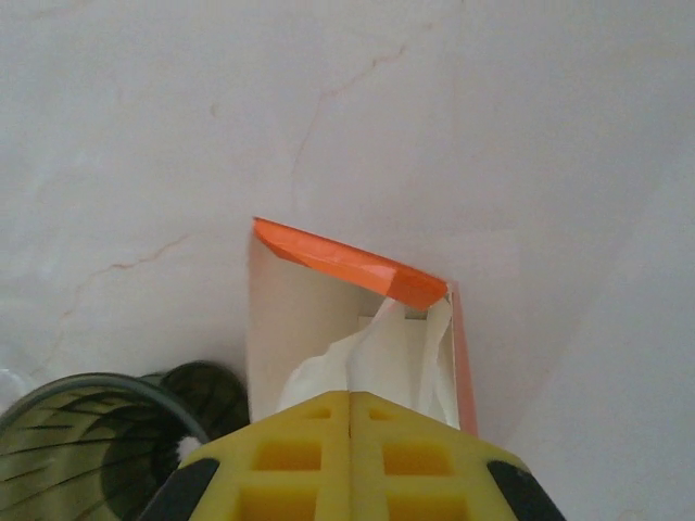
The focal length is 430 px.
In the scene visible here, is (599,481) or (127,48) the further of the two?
(127,48)

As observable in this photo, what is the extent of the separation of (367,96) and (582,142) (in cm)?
12.0

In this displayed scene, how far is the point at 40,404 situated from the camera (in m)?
0.153

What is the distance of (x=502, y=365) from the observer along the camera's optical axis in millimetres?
220

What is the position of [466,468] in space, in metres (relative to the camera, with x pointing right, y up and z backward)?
(0.017, -0.030, -0.061)

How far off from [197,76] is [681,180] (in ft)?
0.901

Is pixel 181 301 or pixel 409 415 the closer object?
pixel 409 415

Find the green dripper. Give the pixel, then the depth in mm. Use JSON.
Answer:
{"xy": [81, 440], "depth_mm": 181}

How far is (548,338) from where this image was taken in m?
0.220

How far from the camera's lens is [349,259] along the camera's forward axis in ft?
0.328

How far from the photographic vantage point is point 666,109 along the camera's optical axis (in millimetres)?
227

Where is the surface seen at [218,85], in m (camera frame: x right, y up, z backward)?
(-0.074, 0.103, -0.249)

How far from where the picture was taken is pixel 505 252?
0.743ft

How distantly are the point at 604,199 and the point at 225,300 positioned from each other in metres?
0.211

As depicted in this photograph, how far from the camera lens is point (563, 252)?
224 mm

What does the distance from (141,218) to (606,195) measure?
0.257m

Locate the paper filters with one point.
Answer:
(375, 345)

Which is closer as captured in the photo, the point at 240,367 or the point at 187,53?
the point at 240,367

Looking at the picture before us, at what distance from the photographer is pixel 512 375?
8.63 inches
